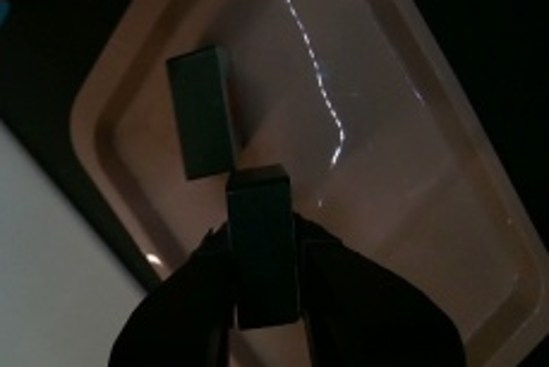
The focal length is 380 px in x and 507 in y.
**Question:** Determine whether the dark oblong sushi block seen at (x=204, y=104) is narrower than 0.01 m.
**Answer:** no

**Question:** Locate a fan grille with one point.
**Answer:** not in the image

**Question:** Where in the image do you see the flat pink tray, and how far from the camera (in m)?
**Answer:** (x=370, y=152), 0.183 m

